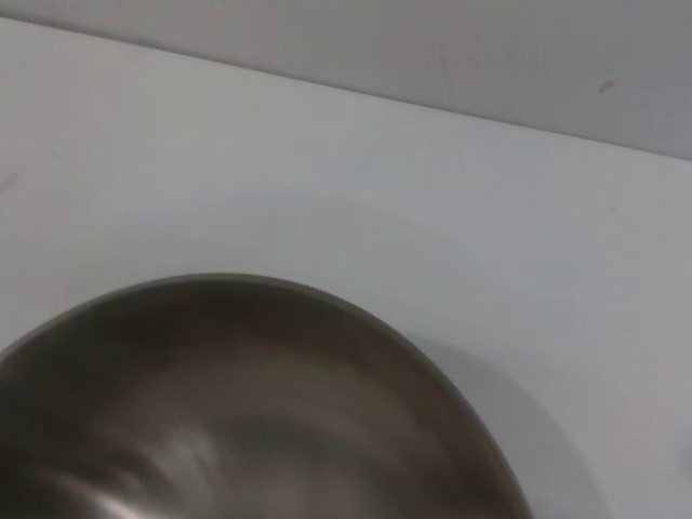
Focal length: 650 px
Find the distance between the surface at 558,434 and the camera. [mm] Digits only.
247

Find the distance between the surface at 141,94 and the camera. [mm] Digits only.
375

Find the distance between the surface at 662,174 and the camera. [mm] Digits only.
310

